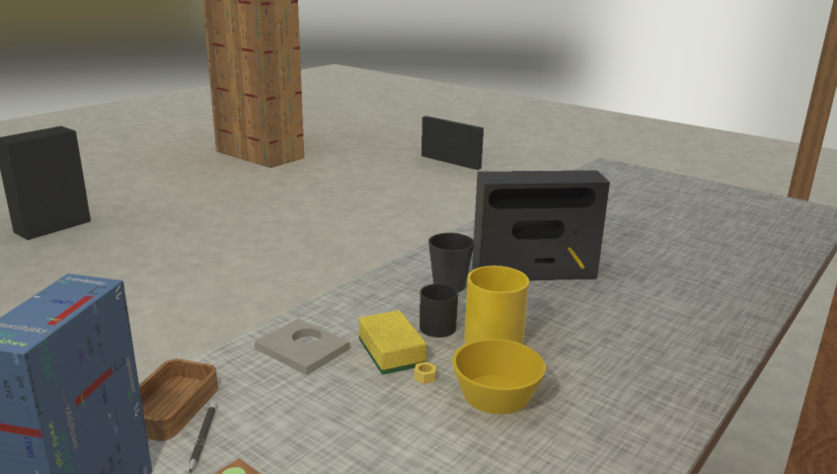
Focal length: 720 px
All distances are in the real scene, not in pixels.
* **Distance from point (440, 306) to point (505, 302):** 4 in
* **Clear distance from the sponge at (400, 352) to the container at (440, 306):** 1 in
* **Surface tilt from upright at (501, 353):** 18 degrees
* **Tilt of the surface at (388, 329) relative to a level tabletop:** 0 degrees
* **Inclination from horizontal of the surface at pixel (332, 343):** 0 degrees
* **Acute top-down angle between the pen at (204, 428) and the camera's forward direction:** 3 degrees
